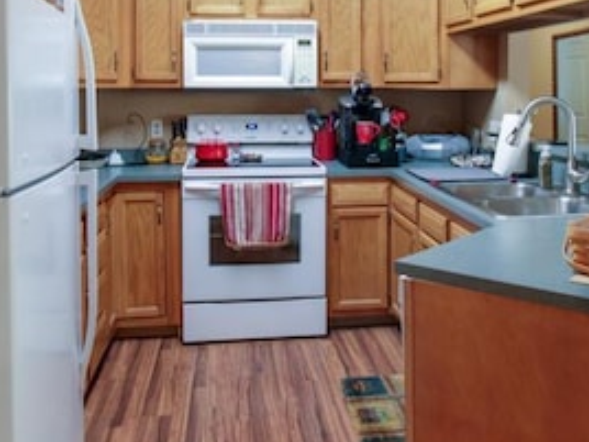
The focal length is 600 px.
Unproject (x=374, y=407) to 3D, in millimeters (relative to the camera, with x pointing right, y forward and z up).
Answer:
(341, 2639, -757)

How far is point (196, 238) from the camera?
3.19m

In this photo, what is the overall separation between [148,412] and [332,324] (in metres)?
1.17

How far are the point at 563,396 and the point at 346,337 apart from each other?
2199 millimetres

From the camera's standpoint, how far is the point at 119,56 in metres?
3.36

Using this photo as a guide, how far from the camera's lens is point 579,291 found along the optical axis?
1154 mm

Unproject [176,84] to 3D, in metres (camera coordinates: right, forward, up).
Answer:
(-0.69, 3.45, 0.81)

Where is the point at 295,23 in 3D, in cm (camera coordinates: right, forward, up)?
(1, 333, 115)

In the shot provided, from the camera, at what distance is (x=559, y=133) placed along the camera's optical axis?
3.26 meters

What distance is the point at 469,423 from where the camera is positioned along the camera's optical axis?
1.32 meters

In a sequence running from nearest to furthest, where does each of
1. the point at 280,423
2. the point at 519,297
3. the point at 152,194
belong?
the point at 519,297
the point at 280,423
the point at 152,194

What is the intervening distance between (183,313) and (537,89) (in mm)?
2377

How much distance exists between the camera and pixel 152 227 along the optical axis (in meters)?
3.24

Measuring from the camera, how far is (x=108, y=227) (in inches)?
123

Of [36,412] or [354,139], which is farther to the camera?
[354,139]

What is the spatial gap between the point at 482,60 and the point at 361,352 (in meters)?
1.84

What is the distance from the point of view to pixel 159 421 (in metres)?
2.58

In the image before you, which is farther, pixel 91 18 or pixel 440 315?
pixel 91 18

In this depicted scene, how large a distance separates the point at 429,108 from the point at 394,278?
4.16 ft

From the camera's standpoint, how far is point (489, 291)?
1242 mm

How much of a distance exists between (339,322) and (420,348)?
83.3 inches

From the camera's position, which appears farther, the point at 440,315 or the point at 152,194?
the point at 152,194

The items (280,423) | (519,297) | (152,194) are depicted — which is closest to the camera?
(519,297)
